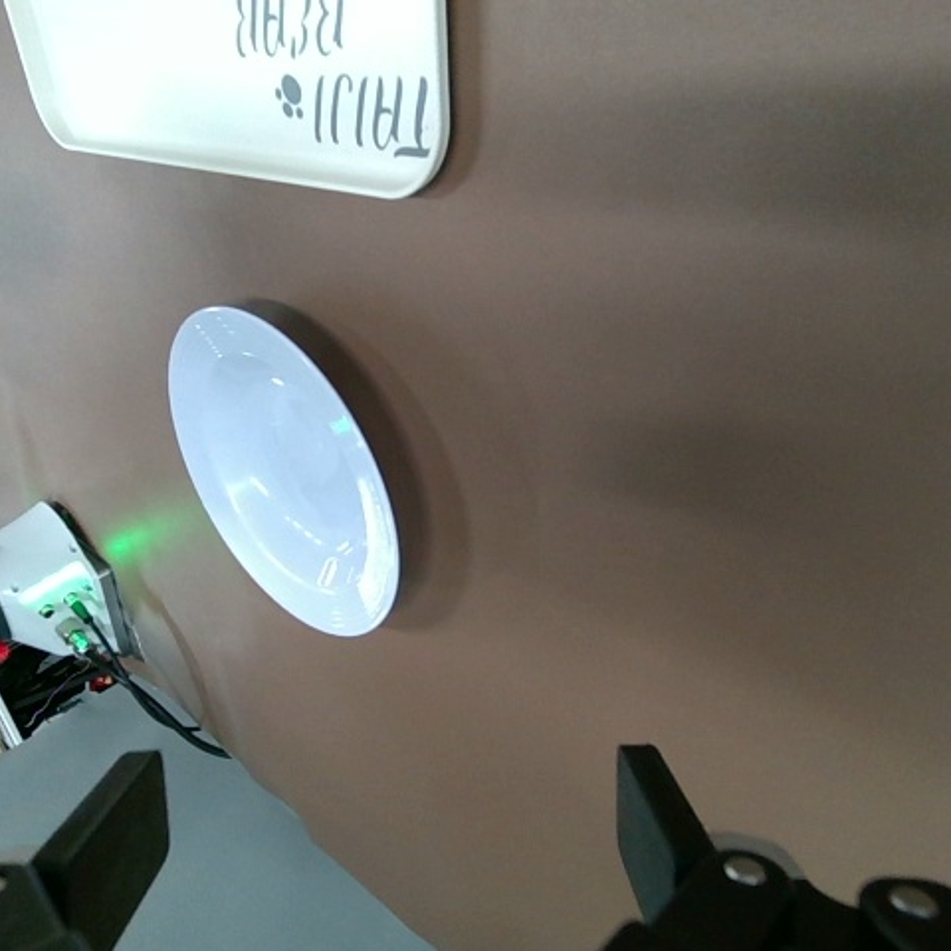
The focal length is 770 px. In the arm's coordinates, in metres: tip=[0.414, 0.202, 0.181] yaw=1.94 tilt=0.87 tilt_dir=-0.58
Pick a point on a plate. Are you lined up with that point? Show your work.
Plate: pixel (284, 470)
Going straight down, the gripper lands at: (759, 445)
Gap right in the image ≈ -0.293 m
Gap up in the image ≈ -0.133 m
Image right, in the arm's axes = (cos(yaw), sin(yaw)) = (cos(1.94), sin(1.94)) = (-0.361, 0.933)
Image up, in the arm's axes = (-sin(yaw), cos(yaw)) = (-0.933, -0.361)
Move = gap right × image right + gap up × image up = -0.293 × (-0.361, 0.933) + (-0.133) × (-0.933, -0.361) = (0.230, -0.225) m
Goal = tip + move = (0.414, 0.202) + (0.230, -0.225) = (0.644, -0.023) m
Distance to move = √(0.230² + (-0.225)²) = 0.322 m
Lined up (within 0.02 m)? 0.322 ≥ 0.02, so no
